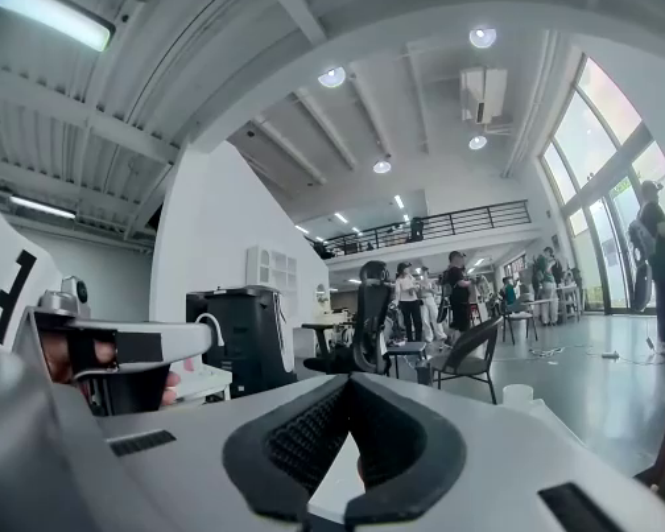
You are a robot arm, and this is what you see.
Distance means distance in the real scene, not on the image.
For the log: distance between the spot at (202, 255) and the spot at (286, 115)? No need to be exact.
Roughly 4.9 m in a straight line.
For this image, determine the depth of the spot at (286, 115). No need to be exact.
5.0 m from the camera.
The spot at (202, 255) — depth? No need to be exact.
It's about 2.3 m away.
Compare the depth of the spot at (512, 229) and the spot at (269, 238). Which is farther?
Probably the spot at (512, 229).
i need the depth for the spot at (434, 240)
No need to be exact.
I'd say 5.6 m.
How far is the spot at (235, 259) from where the picture was taken? No need to be exact.
Estimated at 2.8 m.
